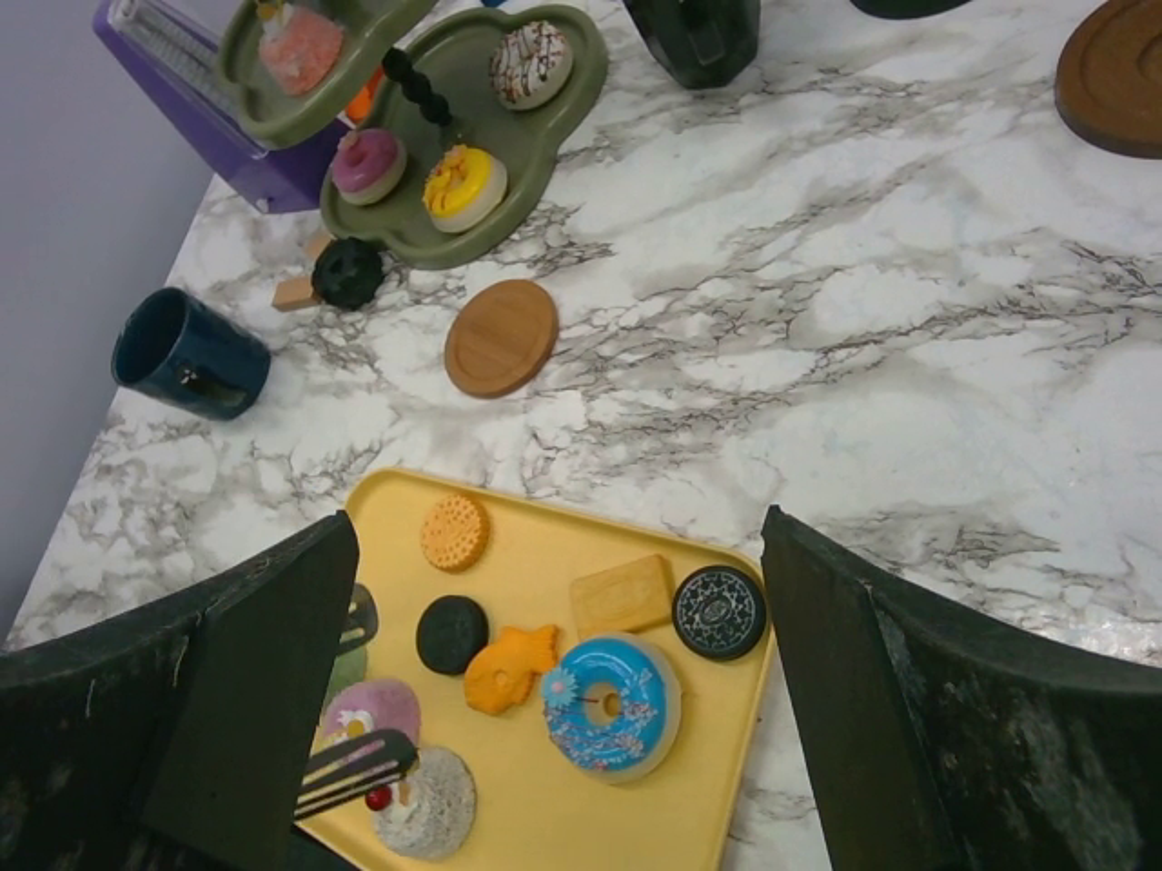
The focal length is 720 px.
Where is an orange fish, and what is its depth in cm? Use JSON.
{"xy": [505, 668], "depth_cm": 38.7}
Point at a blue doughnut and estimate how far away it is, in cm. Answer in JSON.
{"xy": [612, 704], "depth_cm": 34.3}
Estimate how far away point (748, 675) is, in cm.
34.1
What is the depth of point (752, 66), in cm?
48.7
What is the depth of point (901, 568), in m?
0.331
